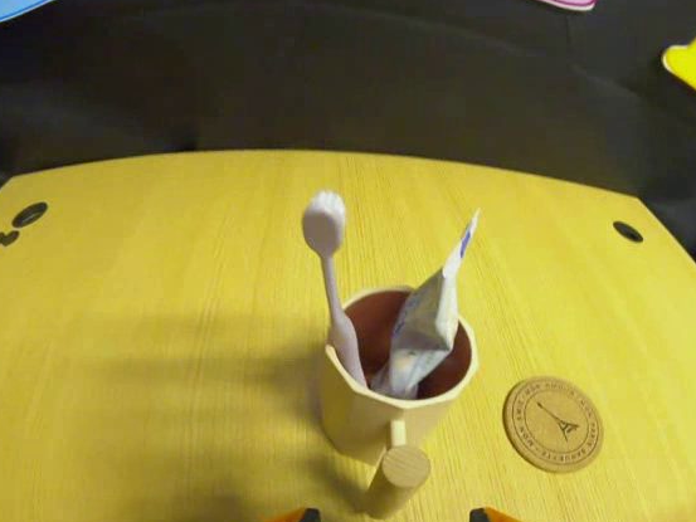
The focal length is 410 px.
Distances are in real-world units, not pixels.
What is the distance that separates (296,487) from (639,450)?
0.280 metres

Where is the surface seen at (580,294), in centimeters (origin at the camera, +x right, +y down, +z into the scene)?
(24.9, 3.2, 38.1)

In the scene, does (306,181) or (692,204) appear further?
(692,204)

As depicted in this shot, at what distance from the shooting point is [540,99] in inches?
17.55

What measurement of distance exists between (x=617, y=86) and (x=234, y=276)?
1.744ft

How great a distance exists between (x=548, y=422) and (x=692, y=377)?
22.2cm

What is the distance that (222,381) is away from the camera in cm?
26.6

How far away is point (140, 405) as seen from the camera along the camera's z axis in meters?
0.243

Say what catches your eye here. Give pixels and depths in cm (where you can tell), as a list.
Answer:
- wooden desktop (103,377): 25.6 cm
- toothpaste tube (423,315)
- tan cup (379,409): 17.4 cm
- white toothbrush (325,244): 13.7 cm
- round cork coaster (553,424): 25.4 cm

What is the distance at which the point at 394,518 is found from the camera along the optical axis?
0.195 meters

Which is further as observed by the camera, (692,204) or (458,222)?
(692,204)

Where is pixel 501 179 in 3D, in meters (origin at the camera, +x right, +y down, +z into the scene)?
(0.221, -0.147, 0.564)

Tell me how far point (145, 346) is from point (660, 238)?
2.375ft

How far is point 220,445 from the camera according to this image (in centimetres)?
22.7

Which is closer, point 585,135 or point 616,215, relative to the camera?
point 585,135

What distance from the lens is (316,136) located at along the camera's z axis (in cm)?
51.6

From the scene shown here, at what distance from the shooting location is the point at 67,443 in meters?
0.209

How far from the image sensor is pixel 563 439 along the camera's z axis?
0.243 m
